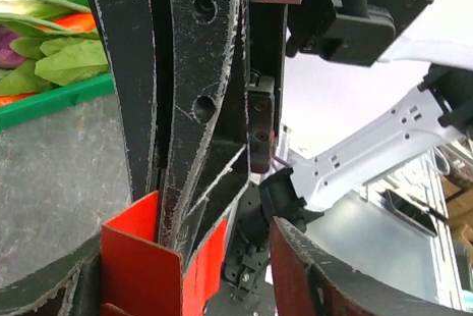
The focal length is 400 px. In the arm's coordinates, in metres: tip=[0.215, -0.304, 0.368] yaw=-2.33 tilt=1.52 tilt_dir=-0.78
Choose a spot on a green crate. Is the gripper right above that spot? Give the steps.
Green crate: pixel (42, 103)
Where the gripper would land: (189, 236)
Error right in the image ~ -0.081 m
Error up in the image ~ 0.311 m
Image right, in the arm's axes = (cos(yaw), sin(yaw)) = (cos(-2.33), sin(-2.33)) = (-0.688, -0.725)
Image up, in the arm's axes = (-sin(yaw), cos(yaw)) = (0.725, -0.688)
Move = error right * image right + error up * image up = -0.081 * (-0.688, -0.725) + 0.311 * (0.725, -0.688) = (0.281, -0.155) m
Target = tip + move = (0.215, -0.304) + (0.281, -0.155) = (0.496, -0.459) m
Distance to move = sqrt(0.281**2 + (-0.155)**2) = 0.321 m
Lined up (within 0.02 m)? 0.321 >= 0.02, so no
